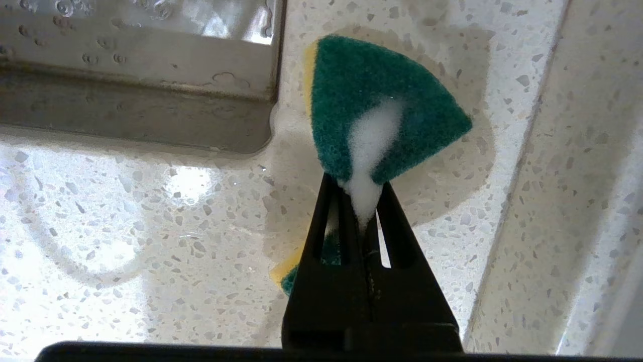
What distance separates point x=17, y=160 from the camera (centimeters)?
12.4 cm
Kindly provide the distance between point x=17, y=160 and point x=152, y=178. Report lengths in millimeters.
51 mm
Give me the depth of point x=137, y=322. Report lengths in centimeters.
14.7 cm
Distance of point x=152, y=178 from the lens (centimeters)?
13.0 cm
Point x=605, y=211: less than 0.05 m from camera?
no
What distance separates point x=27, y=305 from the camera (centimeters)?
14.2 cm
